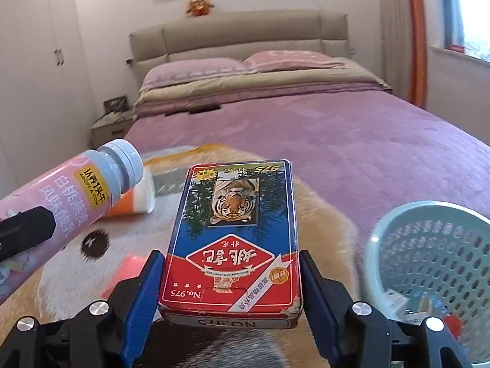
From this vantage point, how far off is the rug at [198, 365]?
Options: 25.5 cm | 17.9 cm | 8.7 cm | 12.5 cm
17.9 cm
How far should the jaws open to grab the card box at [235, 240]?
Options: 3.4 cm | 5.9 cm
5.9 cm
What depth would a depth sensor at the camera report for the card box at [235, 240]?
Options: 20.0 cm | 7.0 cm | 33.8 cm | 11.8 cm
11.8 cm
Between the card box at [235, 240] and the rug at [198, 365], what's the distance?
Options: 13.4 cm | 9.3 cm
13.4 cm
